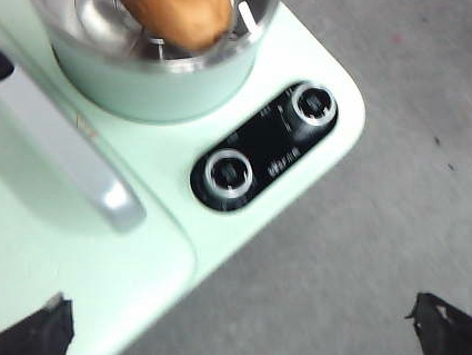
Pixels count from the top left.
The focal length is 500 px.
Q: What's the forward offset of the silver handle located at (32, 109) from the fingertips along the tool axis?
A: 17.8 centimetres.
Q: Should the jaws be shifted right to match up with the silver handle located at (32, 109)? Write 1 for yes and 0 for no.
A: 0
